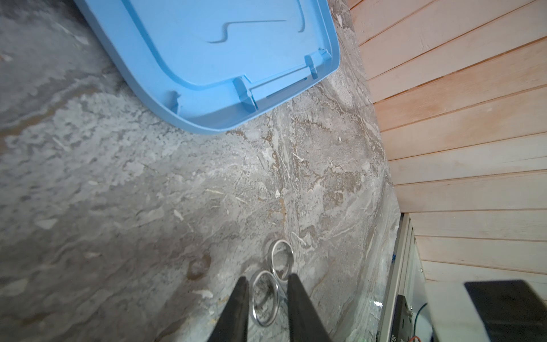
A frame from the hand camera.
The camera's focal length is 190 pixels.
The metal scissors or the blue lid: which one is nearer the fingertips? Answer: metal scissors
